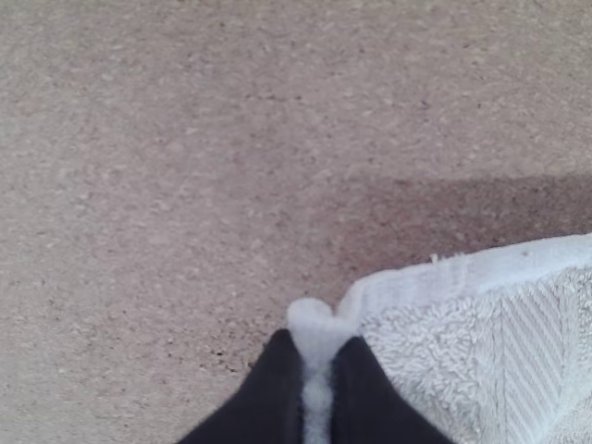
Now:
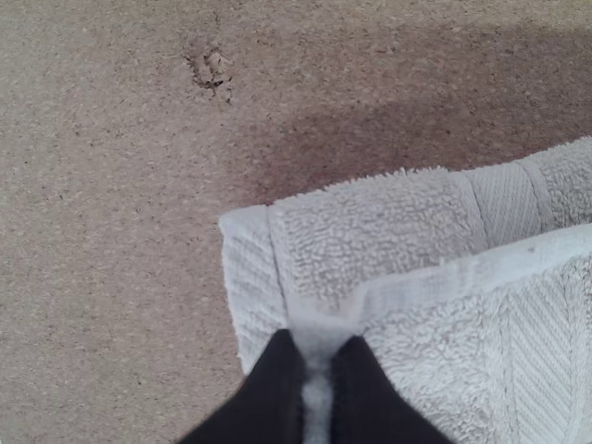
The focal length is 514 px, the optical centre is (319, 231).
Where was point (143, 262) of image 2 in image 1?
out of view
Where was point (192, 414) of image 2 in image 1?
out of view
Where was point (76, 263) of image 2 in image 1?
out of view
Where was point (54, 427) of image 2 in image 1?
out of view
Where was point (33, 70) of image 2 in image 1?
out of view
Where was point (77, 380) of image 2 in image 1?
out of view
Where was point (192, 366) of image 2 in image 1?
out of view
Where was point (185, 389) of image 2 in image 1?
out of view
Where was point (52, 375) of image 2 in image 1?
out of view
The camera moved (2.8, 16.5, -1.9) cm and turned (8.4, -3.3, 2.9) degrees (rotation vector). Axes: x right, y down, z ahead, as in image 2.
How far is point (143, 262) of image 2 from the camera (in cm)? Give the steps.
Match in image 1: out of view, so can't triangulate
Depth ≈ 15.2 cm
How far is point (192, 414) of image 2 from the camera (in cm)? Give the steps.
Match in image 1: out of view, so can't triangulate
Depth ≈ 15.9 cm
